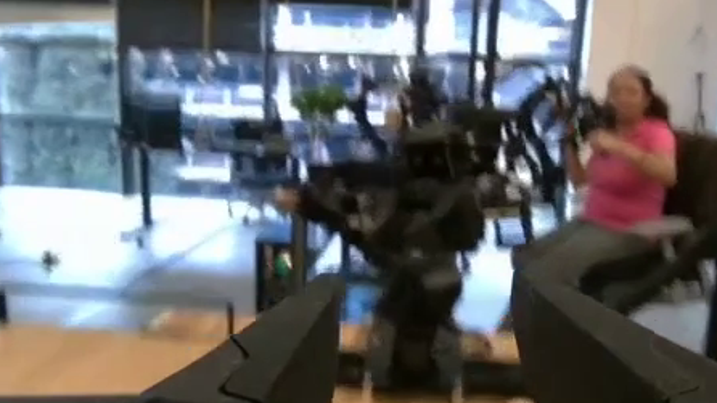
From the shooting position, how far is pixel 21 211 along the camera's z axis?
14.523 feet

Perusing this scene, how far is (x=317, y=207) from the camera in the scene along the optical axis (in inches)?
30.34

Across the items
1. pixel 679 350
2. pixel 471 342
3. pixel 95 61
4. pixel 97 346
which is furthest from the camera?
pixel 95 61

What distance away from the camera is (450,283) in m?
0.616

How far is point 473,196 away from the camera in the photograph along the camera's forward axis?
0.462 meters

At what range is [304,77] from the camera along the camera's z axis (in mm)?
4122

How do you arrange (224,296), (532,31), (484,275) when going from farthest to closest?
(532,31) > (484,275) > (224,296)

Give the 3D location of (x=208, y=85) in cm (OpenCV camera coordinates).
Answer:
(-120.1, -92.7, 421.3)

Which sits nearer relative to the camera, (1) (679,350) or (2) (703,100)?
(1) (679,350)

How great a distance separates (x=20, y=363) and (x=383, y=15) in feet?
12.939

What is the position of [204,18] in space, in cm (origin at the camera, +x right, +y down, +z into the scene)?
(-121.4, -145.2, 416.4)

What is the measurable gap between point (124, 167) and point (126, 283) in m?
1.556

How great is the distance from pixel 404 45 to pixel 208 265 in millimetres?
2167

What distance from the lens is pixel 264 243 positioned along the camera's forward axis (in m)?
2.634

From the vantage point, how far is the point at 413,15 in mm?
3960

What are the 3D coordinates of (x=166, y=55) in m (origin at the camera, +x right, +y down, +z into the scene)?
(-1.540, -1.175, 4.230)

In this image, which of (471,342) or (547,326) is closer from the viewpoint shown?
(547,326)

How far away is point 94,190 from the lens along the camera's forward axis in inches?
175.66

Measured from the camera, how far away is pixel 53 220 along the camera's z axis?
168.83 inches

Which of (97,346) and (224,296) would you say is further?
(224,296)

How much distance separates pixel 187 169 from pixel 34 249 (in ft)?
3.989

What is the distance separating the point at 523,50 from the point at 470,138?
384.8 centimetres
